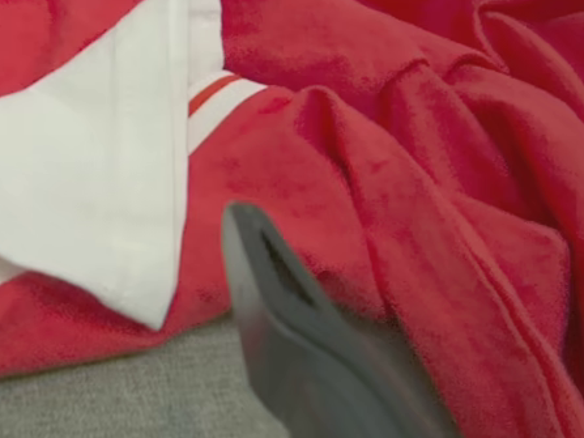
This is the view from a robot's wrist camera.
Relative to the camera, the surface at column 482, row 148 sits at a depth of eight inches.
Relative to the camera, the surface at column 7, row 332 sits at a depth of five inches.
The surface at column 129, row 382 sits six inches from the camera.
The distance from the camera to the surface at column 200, row 249 exceeds that to the surface at column 316, row 412 by three inches.
Along the camera's viewing axis, the sleeve at pixel column 24, row 181 is five inches out.
Of the two, the surface at column 553, row 173 and the surface at column 465, row 268, the one nearest the camera is the surface at column 465, row 268.
In the real scene, the surface at column 553, row 173 and the sleeve at pixel column 24, row 181 are separated by five inches, point to point.
